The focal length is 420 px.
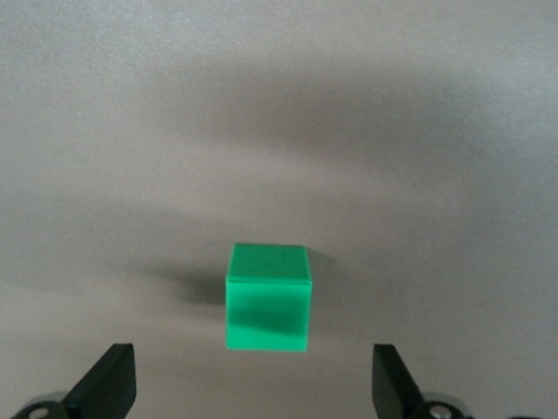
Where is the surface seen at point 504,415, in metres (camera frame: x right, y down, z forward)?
(0.124, 0.113, 0.227)

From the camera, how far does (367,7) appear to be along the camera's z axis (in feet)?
0.528

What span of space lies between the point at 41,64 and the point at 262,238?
0.116 m

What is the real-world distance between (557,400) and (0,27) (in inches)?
12.56

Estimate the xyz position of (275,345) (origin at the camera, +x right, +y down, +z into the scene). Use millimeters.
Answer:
(-1, 54, 167)

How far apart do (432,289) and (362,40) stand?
11.9 cm

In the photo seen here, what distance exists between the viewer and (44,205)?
0.612ft

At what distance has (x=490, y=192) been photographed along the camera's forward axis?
0.608 feet

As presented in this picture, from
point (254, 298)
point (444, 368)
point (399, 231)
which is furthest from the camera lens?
point (444, 368)

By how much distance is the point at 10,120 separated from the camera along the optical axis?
0.174 m

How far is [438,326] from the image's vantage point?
0.208 m

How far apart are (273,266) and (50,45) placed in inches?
4.91

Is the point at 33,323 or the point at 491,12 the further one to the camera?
the point at 33,323

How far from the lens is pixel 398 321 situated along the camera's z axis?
20.7cm

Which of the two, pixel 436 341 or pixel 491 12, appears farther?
pixel 436 341

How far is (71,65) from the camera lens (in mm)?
167

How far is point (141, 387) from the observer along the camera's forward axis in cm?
21.9
